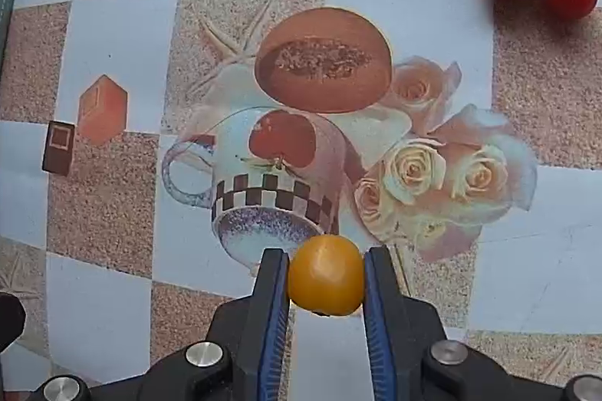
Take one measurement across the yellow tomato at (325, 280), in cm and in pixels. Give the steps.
Physical size ~ 1.9 cm
Edges: (325, 235), (325, 314)
Apparent size = 314 - 235 = 79 px
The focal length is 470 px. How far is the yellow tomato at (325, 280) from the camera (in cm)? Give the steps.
Depth = focal length * physical size / apparent size = 470 * 1.9 / 79 = 11.3 cm
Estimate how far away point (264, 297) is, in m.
0.094
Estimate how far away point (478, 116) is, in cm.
16.5
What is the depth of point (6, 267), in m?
0.211
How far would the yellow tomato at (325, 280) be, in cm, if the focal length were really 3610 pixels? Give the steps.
Depth = focal length * physical size / apparent size = 3610 * 1.9 / 79 = 86.8 cm
